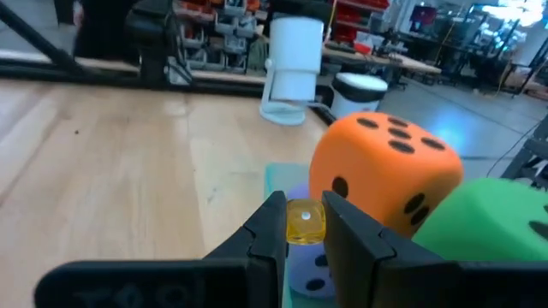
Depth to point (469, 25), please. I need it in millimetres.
4710 mm.
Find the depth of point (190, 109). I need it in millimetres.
549 mm.
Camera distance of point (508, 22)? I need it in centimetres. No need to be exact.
446 cm.
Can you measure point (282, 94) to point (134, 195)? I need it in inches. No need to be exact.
13 in.
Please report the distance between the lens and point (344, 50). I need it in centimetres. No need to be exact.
252 cm.
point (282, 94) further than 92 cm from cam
No.
